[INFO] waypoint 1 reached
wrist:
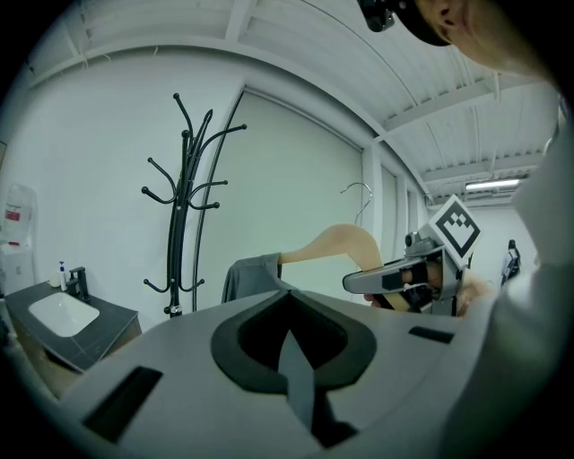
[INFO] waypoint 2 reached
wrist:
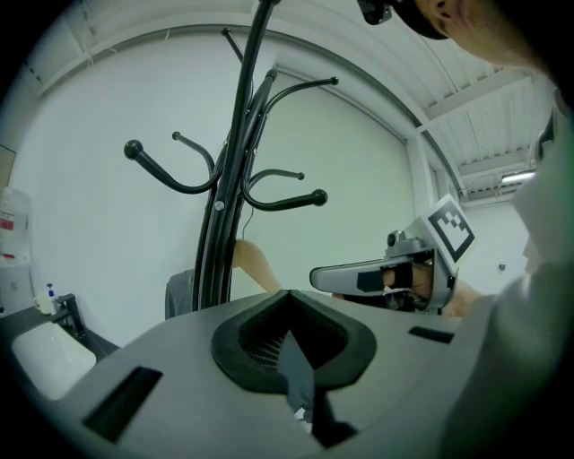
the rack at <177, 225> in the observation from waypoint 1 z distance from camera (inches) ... 15.1
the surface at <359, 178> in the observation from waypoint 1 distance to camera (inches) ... 57.2
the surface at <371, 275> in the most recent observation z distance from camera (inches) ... 4.6
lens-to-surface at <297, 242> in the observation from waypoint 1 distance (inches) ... 43.3
